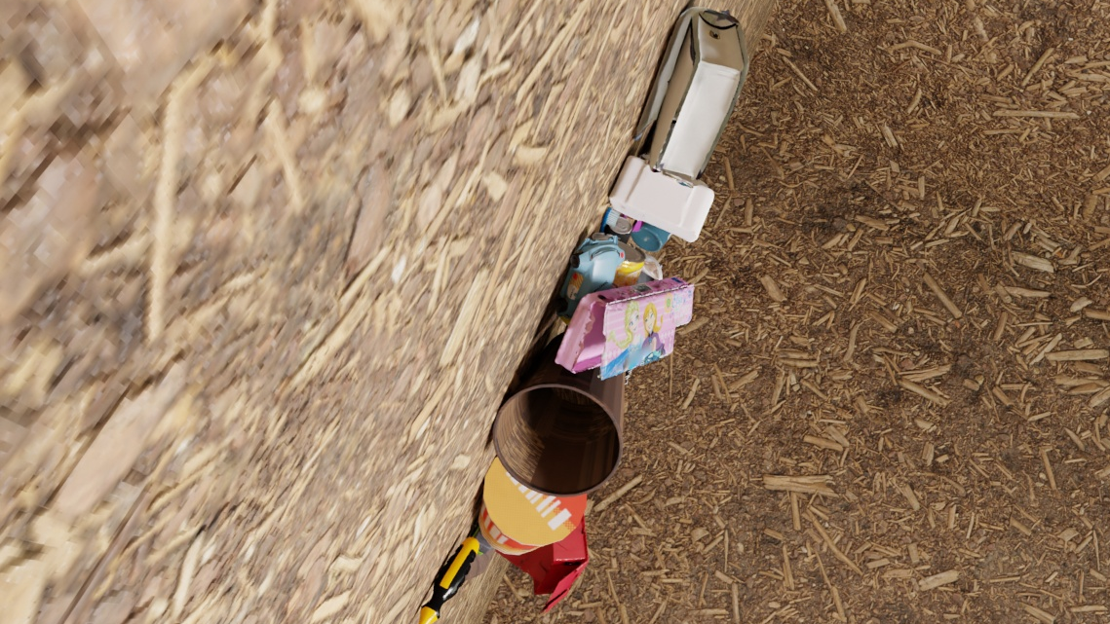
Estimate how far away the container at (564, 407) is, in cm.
97.1
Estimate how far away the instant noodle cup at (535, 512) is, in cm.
110.4
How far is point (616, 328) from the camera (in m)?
0.932
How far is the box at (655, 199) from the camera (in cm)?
99.3
